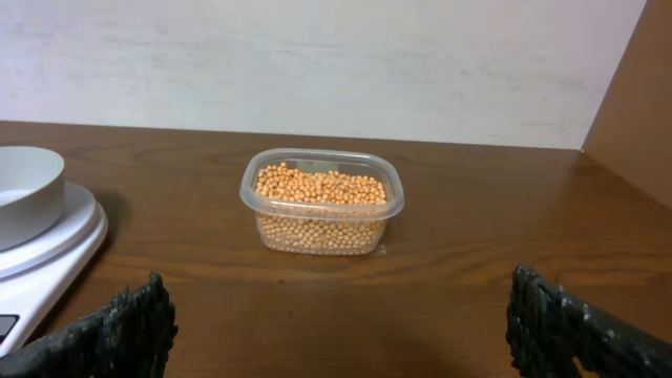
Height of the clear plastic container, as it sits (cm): 7.1
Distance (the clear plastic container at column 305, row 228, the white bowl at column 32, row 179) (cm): 26.7
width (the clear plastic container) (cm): 14.9
